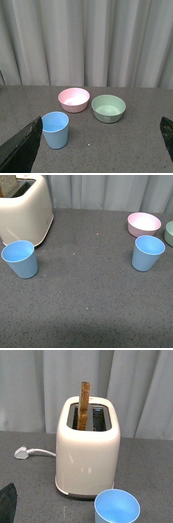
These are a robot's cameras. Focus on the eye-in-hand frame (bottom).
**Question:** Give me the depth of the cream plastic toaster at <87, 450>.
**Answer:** Around 15.5 in

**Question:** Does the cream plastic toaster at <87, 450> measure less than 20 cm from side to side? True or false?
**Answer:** True

